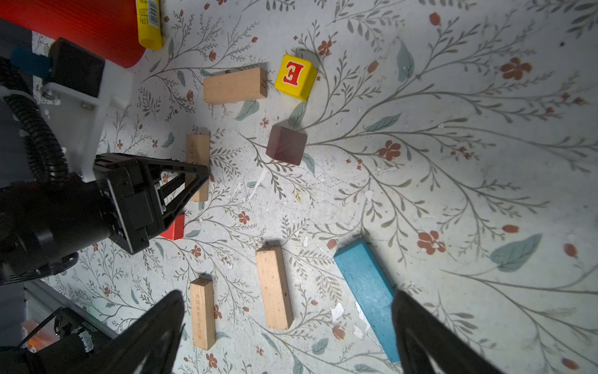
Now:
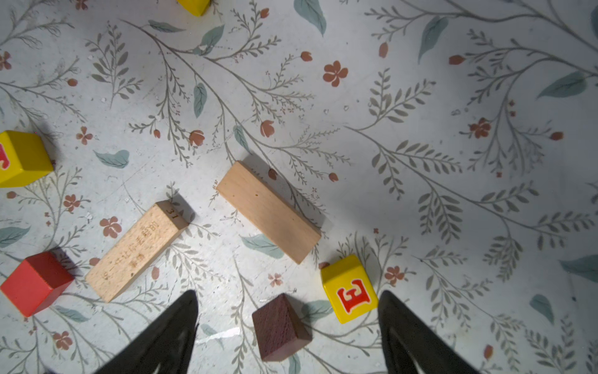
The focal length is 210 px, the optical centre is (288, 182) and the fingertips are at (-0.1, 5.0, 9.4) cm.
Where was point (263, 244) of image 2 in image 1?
[246, 109]
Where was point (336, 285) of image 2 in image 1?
[281, 78]
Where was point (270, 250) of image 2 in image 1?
[252, 109]
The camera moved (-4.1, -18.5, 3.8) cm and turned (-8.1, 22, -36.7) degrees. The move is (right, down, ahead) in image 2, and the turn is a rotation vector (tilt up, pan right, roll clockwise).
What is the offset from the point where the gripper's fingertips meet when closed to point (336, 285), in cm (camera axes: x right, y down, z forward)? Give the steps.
Same point in image 1: (281, 78)
Lens distortion: small
With the camera's turn undone = (281, 78) rotated by (8.1, -22, 36.7) degrees = (281, 29)
Shift in y = 29 - 285 = -256 px
Pixels from centre = 29 - 182 = -153 px
Depth = (focal length * move down - pixels from centre * move ahead) / shift = (210 * (-18.5) - (-153) * 3.8) / (-256) = (-3885 - (-581.4)) / (-256) = -3303.6 / (-256) = 12.9 cm
Right of the camera ~ 2.9 cm
Down from the camera ~ 5.9 cm
From the fingertips = (right, down, depth) - fingertips = (2.9, 5.9, 12.9) - (-0.1, 5.0, 9.4) = (3.0, 0.9, 3.5) cm
Between the fingers? no
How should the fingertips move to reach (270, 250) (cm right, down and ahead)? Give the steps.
Same point in image 1: (252, 109)
Lens distortion: small
With the camera's turn undone = (252, 109) rotated by (8.1, -22, 36.7) degrees = (234, 30)
Shift in y = 30 - 250 = -220 px
Pixels from centre = 30 - 182 = -152 px
Depth = (focal length * move down - pixels from centre * move ahead) / shift = (210 * (-18.5) - (-152) * 3.8) / (-220) = (-3885 - (-577.6)) / (-220) = -3307.4 / (-220) = 15.0 cm
Right of the camera ~ -1.3 cm
Down from the camera ~ 4.5 cm
From the fingertips = (right, down, depth) - fingertips = (-1.3, 4.5, 15.0) - (-0.1, 5.0, 9.4) = (-1.2, -0.5, 5.6) cm
Between the fingers? no
